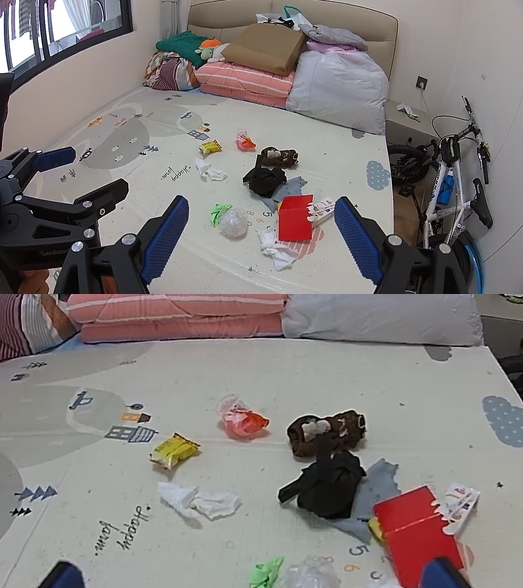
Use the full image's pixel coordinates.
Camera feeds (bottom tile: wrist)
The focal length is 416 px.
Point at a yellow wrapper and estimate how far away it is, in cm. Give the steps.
Location: (175, 452)
Opposite edges: (155, 464), (191, 440)
Size in pixels = √((191 - 155)² + (464 - 440)²) = 43 px
Real size ≈ 7.5 cm
Distance from the camera = focal length × real size / size in pixels = 416 × 7.5 / 43 = 72.6 cm
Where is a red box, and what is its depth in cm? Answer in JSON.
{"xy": [415, 532], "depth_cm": 50.9}
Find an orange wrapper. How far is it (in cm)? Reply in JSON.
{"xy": [241, 417], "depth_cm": 71.3}
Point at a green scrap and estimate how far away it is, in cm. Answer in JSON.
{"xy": [265, 584], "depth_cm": 50.6}
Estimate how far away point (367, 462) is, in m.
0.676
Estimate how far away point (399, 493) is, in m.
0.611
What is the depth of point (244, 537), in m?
0.585
